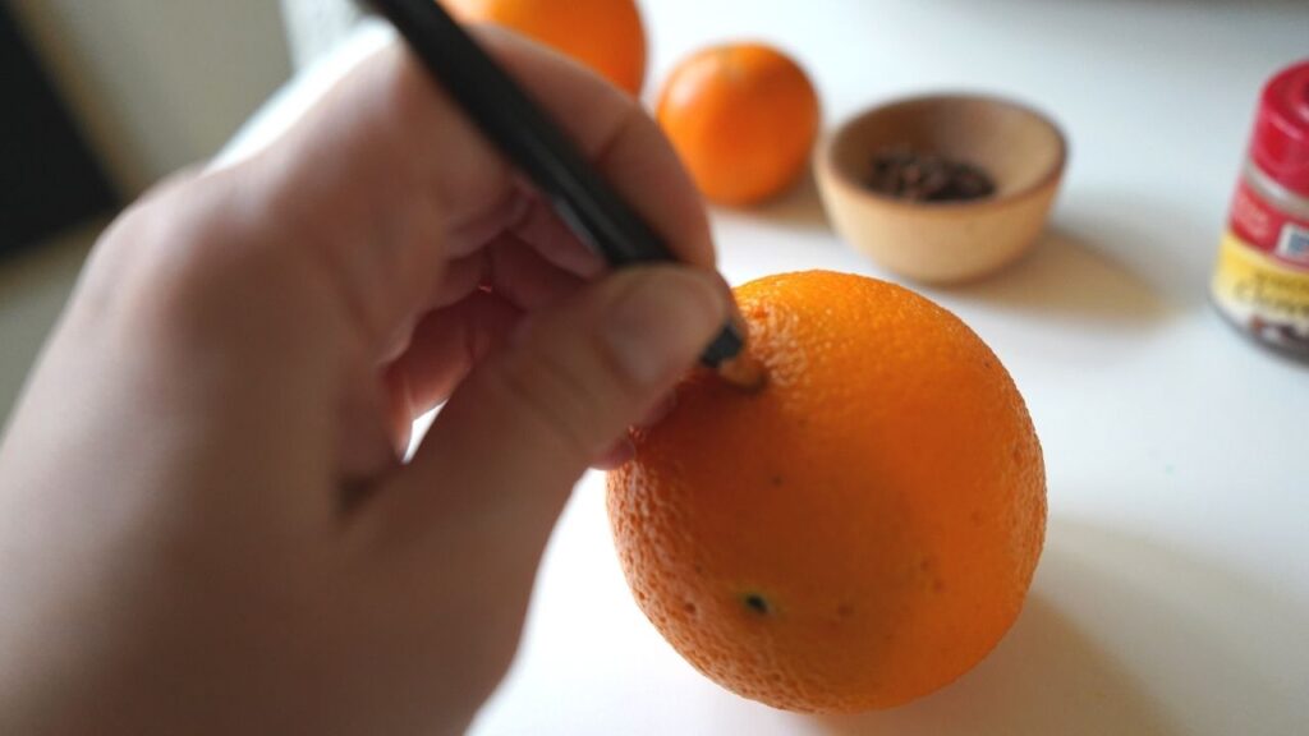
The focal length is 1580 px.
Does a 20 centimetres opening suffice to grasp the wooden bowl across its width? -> Yes
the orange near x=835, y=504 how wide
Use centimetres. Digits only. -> 7.7
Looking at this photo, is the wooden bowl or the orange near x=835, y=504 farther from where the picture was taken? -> wooden bowl
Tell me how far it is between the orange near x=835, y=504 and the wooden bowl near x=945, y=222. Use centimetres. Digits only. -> 16.7
